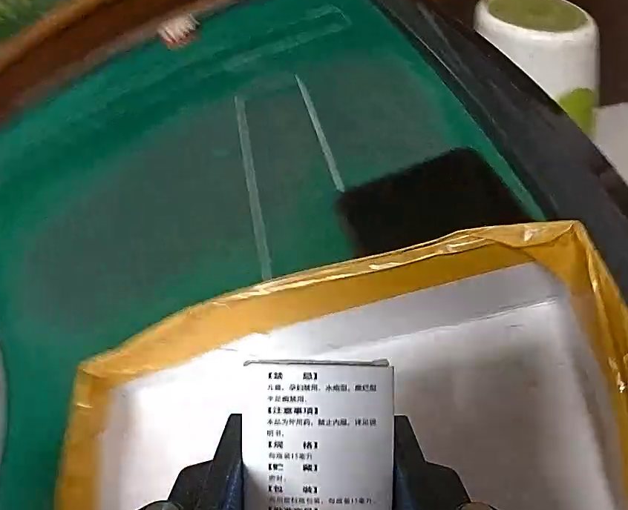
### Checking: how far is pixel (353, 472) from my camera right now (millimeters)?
94 millimeters

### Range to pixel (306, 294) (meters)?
0.136 meters

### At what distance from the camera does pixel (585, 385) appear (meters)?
0.124 meters

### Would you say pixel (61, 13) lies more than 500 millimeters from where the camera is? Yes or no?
yes

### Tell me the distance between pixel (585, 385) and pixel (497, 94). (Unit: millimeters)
184 millimeters

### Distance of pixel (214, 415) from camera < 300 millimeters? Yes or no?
yes

